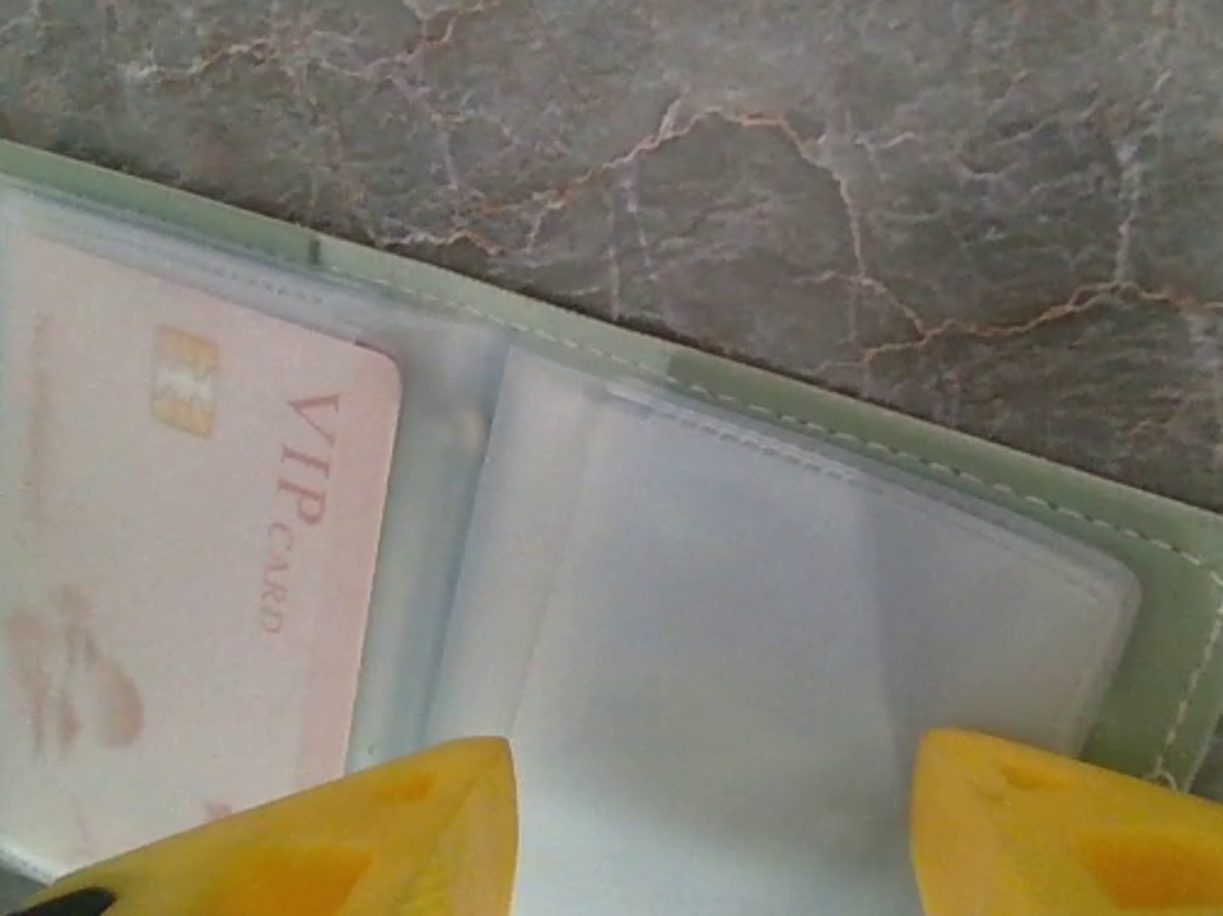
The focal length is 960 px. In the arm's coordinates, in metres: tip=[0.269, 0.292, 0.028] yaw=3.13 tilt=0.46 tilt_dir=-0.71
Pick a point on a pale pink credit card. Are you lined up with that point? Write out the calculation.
Pale pink credit card: pixel (176, 559)
Where the gripper would land: (747, 726)
Error right in the picture ~ -0.068 m
Error up in the picture ~ 0.015 m
Picture right, in the arm's axes = (cos(yaw), sin(yaw)) = (cos(3.13), sin(3.13)) = (-1.000, 0.012)
Picture up, in the arm's axes = (-sin(yaw), cos(yaw)) = (-0.012, -1.000)
Move = error right * picture right + error up * picture up = -0.068 * (-1.000, 0.012) + 0.015 * (-0.012, -1.000) = (0.068, -0.016) m
New position = tip + move = (0.269, 0.292) + (0.068, -0.016) = (0.337, 0.276) m
Distance to move = sqrt(0.068**2 + (-0.016)**2) = 0.070 m
Lined up (within 0.02 m)? 0.070 >= 0.02, so no
